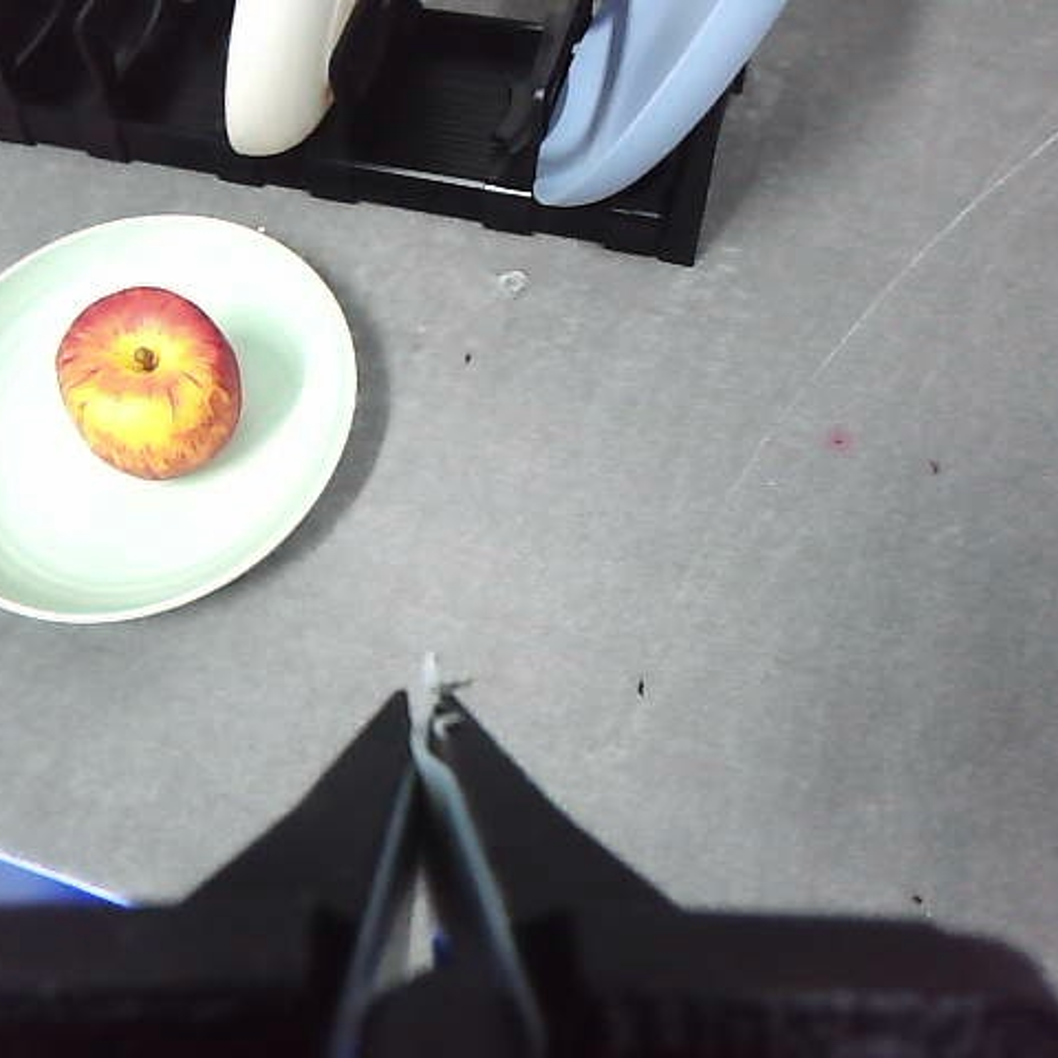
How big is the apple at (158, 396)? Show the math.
Real size ≈ 7.6 cm
Edge pixels: (108, 295), (194, 469)
Apparent size = sqrt((194 - 108)^2 + (469 - 295)^2) = 194 px
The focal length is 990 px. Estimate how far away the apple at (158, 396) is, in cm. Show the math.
Distance from the camera = focal length * real size / apparent size = 990 * 7.6 / 194 = 38.8 cm
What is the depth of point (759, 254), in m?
0.45
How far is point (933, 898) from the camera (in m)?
0.33
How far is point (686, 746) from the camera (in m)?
0.36
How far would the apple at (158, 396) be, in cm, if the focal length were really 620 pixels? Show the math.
Distance from the camera = focal length * real size / apparent size = 620 * 7.6 / 194 = 24.3 cm
